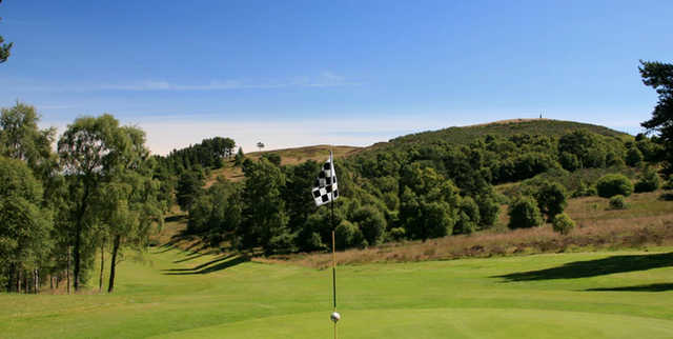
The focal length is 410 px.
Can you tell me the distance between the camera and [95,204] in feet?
102

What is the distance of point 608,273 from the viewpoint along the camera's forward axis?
2050 cm

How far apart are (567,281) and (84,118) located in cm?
3383

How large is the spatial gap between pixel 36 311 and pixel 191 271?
115 ft

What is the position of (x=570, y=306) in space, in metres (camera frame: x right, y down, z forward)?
(7.97, 4.67, 13.84)

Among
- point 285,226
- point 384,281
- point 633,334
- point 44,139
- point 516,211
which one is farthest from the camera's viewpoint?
point 285,226

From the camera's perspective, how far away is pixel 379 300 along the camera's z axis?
18.0 metres

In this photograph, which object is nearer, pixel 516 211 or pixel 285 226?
pixel 516 211

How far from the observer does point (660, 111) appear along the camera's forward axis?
75.5 feet

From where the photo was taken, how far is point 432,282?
2312cm

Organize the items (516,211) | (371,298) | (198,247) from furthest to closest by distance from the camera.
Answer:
1. (198,247)
2. (516,211)
3. (371,298)

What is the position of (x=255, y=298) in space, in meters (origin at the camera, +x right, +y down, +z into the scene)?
(-4.08, 6.45, 20.33)

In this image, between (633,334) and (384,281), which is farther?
(384,281)

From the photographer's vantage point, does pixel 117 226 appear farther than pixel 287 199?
No

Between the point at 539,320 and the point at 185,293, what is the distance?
20565 millimetres

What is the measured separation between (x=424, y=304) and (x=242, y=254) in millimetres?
45441

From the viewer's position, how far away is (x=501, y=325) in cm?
993

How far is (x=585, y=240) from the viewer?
3259 centimetres

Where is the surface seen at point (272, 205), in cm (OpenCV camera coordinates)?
(-914, 521, 5838)

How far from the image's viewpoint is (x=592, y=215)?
51656mm

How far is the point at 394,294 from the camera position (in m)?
19.8

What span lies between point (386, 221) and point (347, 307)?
1812 inches

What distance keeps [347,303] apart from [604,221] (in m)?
35.4
